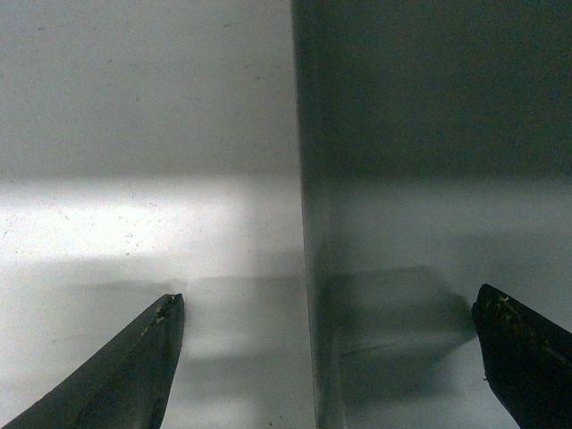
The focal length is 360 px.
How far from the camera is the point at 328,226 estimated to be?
4.38 inches

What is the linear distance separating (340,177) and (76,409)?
87 millimetres

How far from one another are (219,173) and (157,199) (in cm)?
2.0

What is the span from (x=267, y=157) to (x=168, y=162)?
3.1 cm

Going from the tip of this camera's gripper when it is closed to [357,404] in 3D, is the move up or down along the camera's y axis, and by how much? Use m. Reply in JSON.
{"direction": "down", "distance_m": 0.029}

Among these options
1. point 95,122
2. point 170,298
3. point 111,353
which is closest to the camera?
point 111,353

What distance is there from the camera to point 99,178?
112 millimetres

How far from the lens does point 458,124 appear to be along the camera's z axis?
120mm

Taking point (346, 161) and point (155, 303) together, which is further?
point (346, 161)

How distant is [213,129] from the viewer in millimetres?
117

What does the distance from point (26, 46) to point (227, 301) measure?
0.109 meters

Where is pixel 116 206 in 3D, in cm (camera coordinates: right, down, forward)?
(-5.4, -0.5, 11.0)

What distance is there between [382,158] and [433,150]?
0.70 inches

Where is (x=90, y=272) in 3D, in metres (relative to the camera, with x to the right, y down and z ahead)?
(-0.061, 0.015, 0.107)

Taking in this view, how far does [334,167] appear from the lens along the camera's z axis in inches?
4.52

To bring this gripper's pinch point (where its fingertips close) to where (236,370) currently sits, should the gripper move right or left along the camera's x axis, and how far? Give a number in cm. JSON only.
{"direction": "left", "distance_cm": 2.5}

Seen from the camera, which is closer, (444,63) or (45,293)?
(45,293)

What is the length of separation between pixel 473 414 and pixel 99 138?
140 millimetres

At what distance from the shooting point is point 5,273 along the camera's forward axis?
0.103 meters

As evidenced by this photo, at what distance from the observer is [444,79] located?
0.124 m

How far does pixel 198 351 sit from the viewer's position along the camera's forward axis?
10.3 cm

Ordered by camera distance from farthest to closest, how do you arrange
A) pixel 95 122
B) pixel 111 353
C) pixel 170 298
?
1. pixel 95 122
2. pixel 170 298
3. pixel 111 353

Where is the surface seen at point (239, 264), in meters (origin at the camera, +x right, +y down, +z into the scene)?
(-0.016, 0.013, 0.107)

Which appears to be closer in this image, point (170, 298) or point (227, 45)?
point (170, 298)

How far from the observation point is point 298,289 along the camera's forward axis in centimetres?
10.5

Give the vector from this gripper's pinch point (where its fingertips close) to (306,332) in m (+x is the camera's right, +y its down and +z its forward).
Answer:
(-0.005, 0.009, 0.002)

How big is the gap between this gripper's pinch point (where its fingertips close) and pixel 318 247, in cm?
1.7
